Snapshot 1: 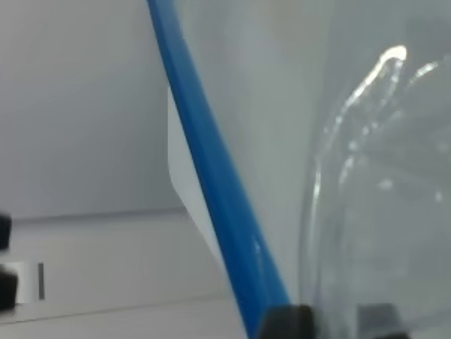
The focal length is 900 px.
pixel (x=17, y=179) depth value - 96.3 centimeters.
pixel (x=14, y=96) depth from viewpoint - 91.0 centimeters.
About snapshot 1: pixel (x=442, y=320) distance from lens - 33.8 centimeters.
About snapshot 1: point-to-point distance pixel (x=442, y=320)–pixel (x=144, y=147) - 66.5 centimeters.
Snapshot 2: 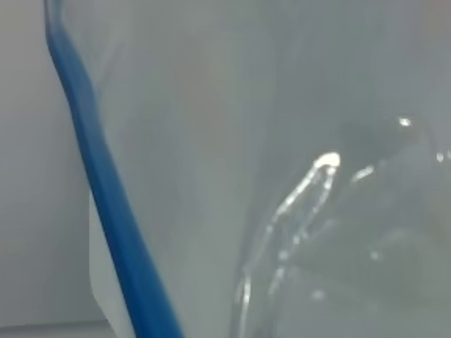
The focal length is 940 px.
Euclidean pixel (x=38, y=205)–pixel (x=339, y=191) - 56.8 centimeters.
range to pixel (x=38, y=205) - 90.1 centimeters.
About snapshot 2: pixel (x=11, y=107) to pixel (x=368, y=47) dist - 53.4 centimeters.
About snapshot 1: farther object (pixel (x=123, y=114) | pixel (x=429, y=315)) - Pixel (x=123, y=114).
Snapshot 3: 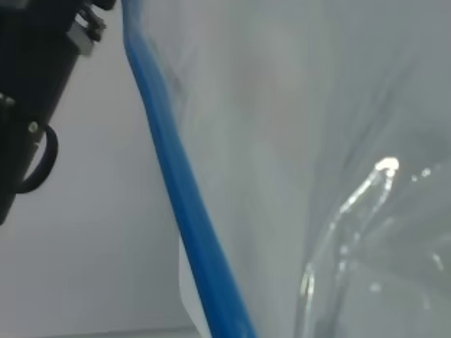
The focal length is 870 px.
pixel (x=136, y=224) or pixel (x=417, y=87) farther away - Pixel (x=136, y=224).
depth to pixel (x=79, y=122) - 85.1 centimeters.
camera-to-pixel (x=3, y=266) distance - 91.5 centimeters.
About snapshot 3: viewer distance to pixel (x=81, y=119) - 85.0 centimeters.
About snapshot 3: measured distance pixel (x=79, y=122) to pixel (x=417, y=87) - 54.6 centimeters.
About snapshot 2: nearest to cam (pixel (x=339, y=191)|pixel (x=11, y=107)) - Pixel (x=339, y=191).
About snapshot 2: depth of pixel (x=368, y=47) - 36.9 centimeters.
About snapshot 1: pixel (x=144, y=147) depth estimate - 97.5 centimeters.
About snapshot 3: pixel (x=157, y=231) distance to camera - 93.3 centimeters.
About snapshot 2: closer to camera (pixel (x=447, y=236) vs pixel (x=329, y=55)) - Pixel (x=447, y=236).
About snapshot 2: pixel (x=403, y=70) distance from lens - 34.7 centimeters.
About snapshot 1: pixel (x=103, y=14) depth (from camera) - 88.2 centimeters.
